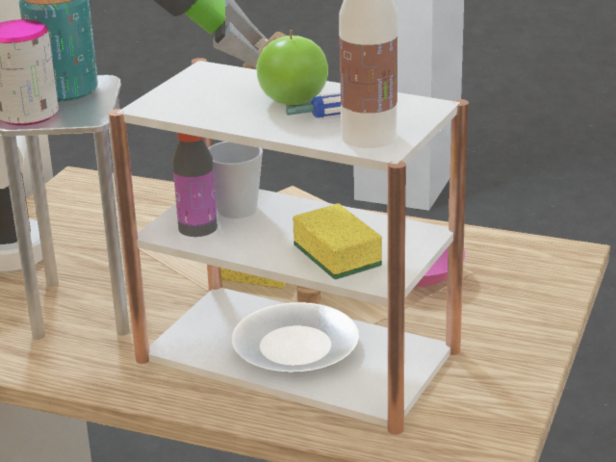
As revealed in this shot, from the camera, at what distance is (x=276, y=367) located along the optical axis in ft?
5.09

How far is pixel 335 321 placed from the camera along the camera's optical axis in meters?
1.64

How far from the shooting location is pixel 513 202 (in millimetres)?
3543

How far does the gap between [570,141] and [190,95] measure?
2.57 m

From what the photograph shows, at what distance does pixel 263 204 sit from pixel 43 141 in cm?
66.0

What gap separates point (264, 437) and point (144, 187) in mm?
697

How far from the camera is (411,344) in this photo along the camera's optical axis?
1.61 m

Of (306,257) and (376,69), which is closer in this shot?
(376,69)

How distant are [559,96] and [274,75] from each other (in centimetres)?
292.4

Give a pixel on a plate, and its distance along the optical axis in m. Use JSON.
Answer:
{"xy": [295, 337], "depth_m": 1.629}

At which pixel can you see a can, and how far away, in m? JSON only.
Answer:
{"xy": [26, 73], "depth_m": 1.502}

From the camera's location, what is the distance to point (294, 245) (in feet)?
4.96

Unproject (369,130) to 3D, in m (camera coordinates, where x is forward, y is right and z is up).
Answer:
(1.346, 0.064, 0.105)

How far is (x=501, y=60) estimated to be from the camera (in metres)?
4.52

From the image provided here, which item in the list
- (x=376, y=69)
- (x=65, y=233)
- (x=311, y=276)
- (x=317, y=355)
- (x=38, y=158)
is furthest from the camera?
(x=65, y=233)

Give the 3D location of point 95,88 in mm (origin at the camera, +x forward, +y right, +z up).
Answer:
(1619, -267, 180)

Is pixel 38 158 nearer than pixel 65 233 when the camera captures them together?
Yes

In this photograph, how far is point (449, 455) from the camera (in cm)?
143.4

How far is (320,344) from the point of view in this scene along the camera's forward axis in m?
1.61
